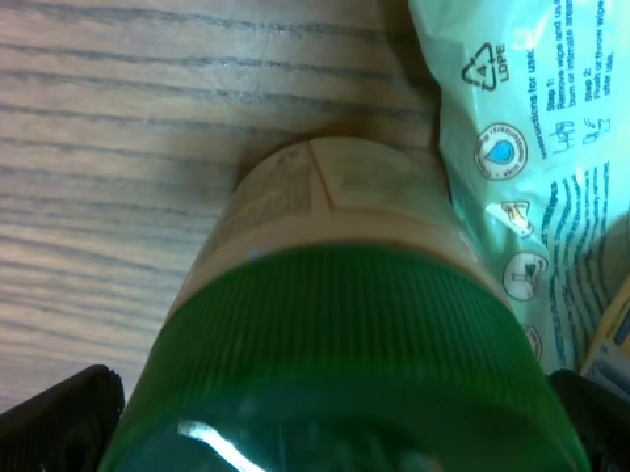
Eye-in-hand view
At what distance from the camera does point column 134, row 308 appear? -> ~14.5 centimetres
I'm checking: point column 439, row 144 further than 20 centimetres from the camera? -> no
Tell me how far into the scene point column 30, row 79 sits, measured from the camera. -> ~11.1 centimetres
